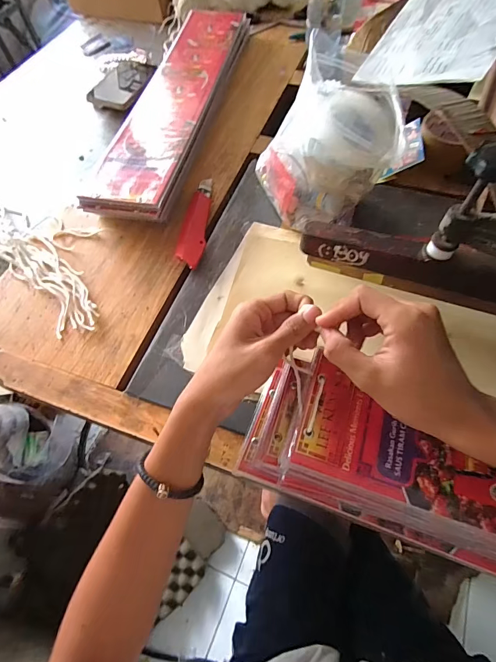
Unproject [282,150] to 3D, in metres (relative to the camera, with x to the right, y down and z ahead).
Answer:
(0.040, -0.211, 0.427)

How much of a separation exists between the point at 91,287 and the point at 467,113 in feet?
1.491

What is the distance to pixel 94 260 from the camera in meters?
0.477

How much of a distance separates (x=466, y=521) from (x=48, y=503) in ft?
3.351

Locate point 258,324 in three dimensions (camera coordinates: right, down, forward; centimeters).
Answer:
(0.9, -0.5, 30.6)

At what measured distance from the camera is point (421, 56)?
1.412 feet

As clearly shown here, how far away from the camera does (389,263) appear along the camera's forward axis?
0.358 m

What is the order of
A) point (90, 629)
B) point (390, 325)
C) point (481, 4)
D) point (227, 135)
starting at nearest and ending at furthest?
1. point (390, 325)
2. point (90, 629)
3. point (481, 4)
4. point (227, 135)

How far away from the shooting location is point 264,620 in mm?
483

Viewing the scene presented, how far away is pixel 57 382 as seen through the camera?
0.388 meters

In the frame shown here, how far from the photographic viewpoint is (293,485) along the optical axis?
0.305 m

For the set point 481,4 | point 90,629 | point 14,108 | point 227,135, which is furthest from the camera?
point 14,108

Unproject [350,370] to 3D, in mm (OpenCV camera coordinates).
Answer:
(75, 29, 265)

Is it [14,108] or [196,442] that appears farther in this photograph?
[14,108]

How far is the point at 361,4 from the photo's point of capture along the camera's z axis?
825mm

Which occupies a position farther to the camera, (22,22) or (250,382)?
(22,22)

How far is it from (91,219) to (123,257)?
0.090 meters

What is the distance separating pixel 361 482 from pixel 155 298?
0.299m

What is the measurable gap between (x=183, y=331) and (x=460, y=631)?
3.757 feet

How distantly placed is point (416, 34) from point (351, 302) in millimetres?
409

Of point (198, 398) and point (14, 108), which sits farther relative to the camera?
point (14, 108)

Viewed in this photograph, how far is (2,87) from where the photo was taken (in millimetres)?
741

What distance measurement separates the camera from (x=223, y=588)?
1.019 meters
